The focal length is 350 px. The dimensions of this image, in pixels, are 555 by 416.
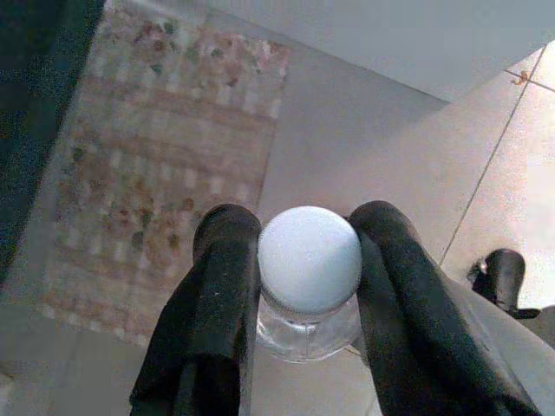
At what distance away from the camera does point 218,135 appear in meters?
0.683

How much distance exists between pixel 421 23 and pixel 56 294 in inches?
32.18

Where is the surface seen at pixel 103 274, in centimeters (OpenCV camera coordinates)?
(-36.6, 13.5, 72.2)

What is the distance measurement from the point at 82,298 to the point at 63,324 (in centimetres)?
7.5

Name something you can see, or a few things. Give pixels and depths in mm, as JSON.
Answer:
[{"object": "round white cap", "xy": [310, 258], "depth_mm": 83}, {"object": "patterned floor mat", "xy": [157, 164], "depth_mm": 695}]

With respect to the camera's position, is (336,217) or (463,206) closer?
(336,217)

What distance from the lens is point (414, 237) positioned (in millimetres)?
83

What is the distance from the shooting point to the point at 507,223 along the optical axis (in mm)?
651

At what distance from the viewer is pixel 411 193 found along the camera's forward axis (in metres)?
0.659

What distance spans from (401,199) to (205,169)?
37.8 cm

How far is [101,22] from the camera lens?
0.680m

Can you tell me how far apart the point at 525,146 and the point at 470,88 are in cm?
18.7

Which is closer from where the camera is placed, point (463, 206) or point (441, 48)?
point (441, 48)

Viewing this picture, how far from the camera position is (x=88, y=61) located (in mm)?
688

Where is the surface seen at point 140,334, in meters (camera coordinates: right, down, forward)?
(-0.295, 0.260, 0.731)

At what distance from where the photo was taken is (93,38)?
2.236ft

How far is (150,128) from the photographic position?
0.690m

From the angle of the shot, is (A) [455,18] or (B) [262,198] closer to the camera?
(A) [455,18]
